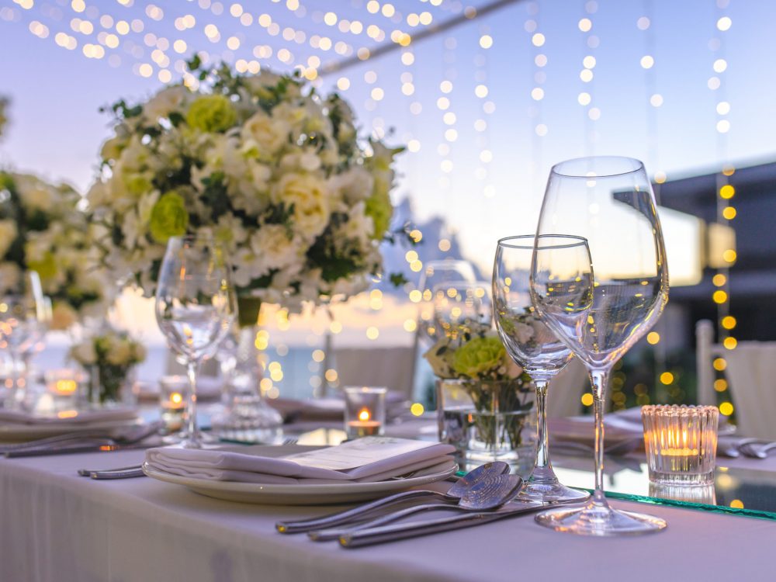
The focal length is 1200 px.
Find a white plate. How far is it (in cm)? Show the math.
Pixel: (301, 490)
Edges: (145, 473), (457, 469)
Size in pixels = √((457 - 145)² + (473 - 469)²) = 312 px
True size ≈ 23.1 cm
Depth = focal length × true size / size in pixels = 1200 × 23.1 / 312 = 88.8 cm
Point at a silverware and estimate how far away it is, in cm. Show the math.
Pixel: (439, 525)
Edges: (339, 542), (579, 502)
Size in pixels = √((579 - 339)² + (542 - 502)²) = 243 px
True size ≈ 16.2 cm
Depth = focal length × true size / size in pixels = 1200 × 16.2 / 243 = 80.0 cm
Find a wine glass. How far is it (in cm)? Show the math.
Pixel: (608, 296)
Edges: (599, 532), (602, 157)
Size in pixels = √((602 - 599)² + (532 - 157)²) = 375 px
True size ≈ 27.2 cm
Depth = focal length × true size / size in pixels = 1200 × 27.2 / 375 = 87.0 cm
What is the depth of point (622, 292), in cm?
86.0
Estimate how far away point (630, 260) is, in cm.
86.4
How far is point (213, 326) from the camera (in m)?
1.260
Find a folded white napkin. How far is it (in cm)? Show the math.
Pixel: (306, 462)
Edges: (150, 465), (451, 458)
Size in pixels = √((451 - 150)² + (465 - 458)²) = 301 px
True size ≈ 23.2 cm
Depth = focal length × true size / size in pixels = 1200 × 23.2 / 301 = 92.5 cm
